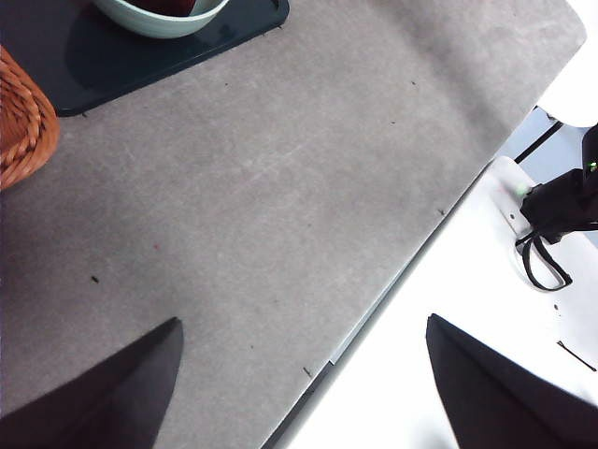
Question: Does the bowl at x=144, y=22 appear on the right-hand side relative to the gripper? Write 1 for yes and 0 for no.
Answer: 0

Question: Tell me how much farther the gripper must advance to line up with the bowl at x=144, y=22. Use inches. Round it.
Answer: Close to 9 in.

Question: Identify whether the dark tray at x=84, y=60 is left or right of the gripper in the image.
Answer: Left, no doubt.

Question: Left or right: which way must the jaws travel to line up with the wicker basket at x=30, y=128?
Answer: Left.

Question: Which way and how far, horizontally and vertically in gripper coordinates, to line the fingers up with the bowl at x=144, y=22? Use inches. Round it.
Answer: Go 5 in to the left and 4 in up.

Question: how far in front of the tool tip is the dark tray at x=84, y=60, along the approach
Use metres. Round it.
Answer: About 0.24 m, forward only.

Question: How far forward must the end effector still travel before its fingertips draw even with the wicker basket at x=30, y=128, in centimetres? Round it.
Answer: Estimated 13 cm.

